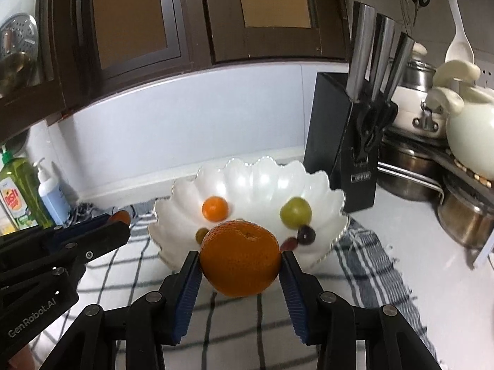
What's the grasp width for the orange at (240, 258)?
Somewhere near 4.4 cm.
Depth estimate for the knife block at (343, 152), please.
Somewhere near 30.0 cm.
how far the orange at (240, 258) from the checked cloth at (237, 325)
Close to 16.0 cm.
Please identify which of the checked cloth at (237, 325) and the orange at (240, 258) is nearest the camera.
the orange
